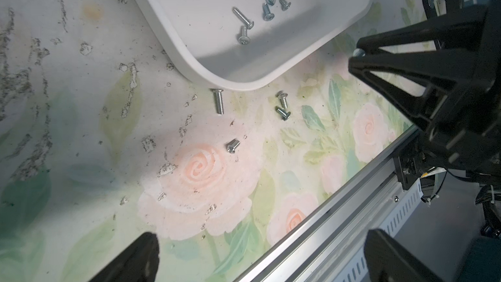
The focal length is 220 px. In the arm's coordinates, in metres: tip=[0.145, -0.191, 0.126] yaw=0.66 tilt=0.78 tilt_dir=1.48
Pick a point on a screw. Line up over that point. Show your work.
Screw: at (246, 21)
Going straight down, the gripper lands at: (188, 179)
Gap right in the image ≈ 0.053 m
Gap up in the image ≈ 0.144 m
Image right, in the arm's axes = (cos(yaw), sin(yaw)) = (cos(0.66), sin(0.66)) = (0.790, 0.613)
Image up, in the arm's axes = (-sin(yaw), cos(yaw)) = (-0.613, 0.790)
Move = gap right * image right + gap up * image up = 0.053 * (0.790, 0.613) + 0.144 * (-0.613, 0.790) = (-0.046, 0.146) m
Goal = tip + move = (0.145, -0.191) + (-0.046, 0.146) = (0.099, -0.045) m
Distance to move = sqrt((-0.046)^2 + 0.146^2) = 0.153 m
Lined up before the move (within 0.02 m)? 0.153 >= 0.02, so no
